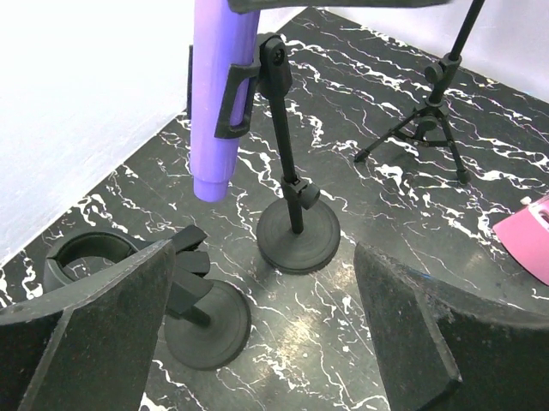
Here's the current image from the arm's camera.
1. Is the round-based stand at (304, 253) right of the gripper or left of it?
right
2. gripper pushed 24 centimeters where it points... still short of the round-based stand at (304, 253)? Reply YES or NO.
NO
